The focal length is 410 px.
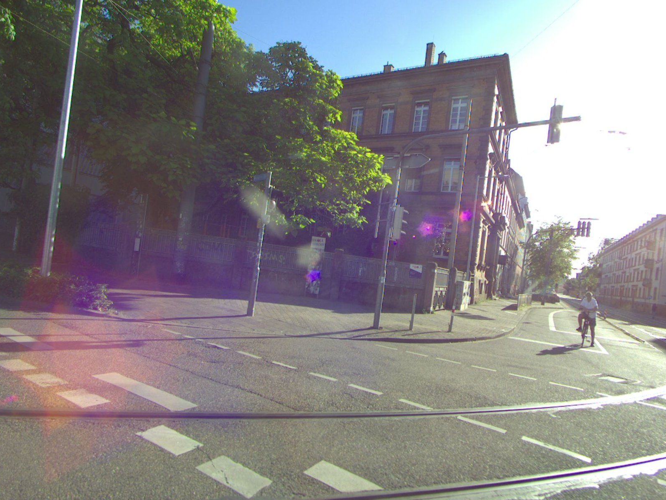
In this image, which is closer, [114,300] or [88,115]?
[114,300]

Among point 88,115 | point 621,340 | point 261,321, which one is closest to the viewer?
point 261,321

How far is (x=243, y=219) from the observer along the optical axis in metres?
39.1

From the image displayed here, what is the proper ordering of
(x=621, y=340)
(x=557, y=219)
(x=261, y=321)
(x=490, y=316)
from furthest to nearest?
(x=557, y=219) → (x=490, y=316) → (x=621, y=340) → (x=261, y=321)

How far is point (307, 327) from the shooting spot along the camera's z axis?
9884mm

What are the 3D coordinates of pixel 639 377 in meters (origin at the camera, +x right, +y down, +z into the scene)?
(6.61, 2.64, 8.43)

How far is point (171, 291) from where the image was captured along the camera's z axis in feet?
42.3

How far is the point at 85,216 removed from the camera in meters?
16.9

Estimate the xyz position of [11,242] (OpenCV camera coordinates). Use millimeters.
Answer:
(-14887, -317, 20011)

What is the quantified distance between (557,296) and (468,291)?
1825 inches

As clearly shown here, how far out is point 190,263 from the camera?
14892mm

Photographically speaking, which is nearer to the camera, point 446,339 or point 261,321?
point 261,321

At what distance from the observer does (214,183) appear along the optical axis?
16.6 m

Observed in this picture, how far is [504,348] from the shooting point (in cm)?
1099

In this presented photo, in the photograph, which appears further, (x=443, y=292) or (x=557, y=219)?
(x=557, y=219)

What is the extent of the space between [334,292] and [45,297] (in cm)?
905

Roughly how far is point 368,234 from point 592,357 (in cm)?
1641

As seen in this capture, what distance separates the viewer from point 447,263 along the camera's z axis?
88.6 feet

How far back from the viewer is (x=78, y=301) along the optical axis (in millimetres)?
8509

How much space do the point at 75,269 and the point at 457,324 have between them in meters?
14.3

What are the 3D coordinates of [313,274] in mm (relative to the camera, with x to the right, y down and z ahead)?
(-688, 875, 15100)

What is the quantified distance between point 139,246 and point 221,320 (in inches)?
240

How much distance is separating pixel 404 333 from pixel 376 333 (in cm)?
87
